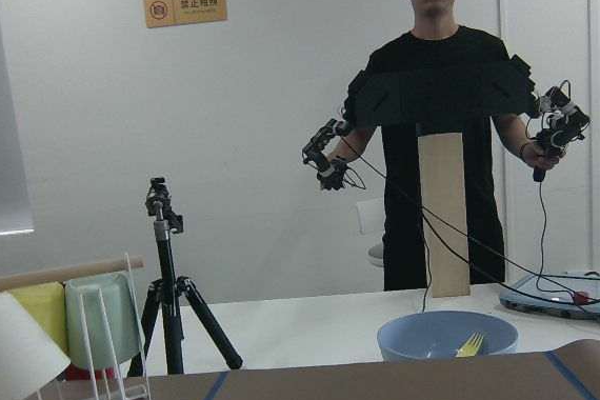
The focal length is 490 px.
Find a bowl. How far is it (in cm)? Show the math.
Position in the image: (426, 335)
Edges: (378, 338), (514, 329)
Span in the image = sqrt((514 - 378)^2 + (338 - 329)^2) = 136 px
Real span ≈ 19.4 cm
Distance from the camera = focal length * real span / span in the image = 490 * 19.4 / 136 = 69.9 cm
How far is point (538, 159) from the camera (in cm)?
136.2
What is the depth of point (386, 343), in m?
0.714
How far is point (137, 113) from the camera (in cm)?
236.9
